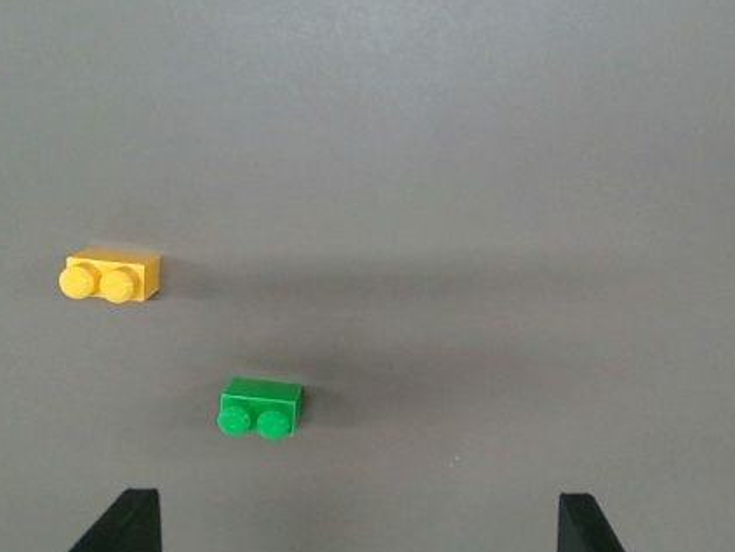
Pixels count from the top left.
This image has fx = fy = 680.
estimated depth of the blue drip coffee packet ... Not found.
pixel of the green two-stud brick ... (261, 408)
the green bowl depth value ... No green bowl in this image.
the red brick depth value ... Not visible.
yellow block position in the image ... (113, 276)
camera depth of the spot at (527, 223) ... 56.1 cm.
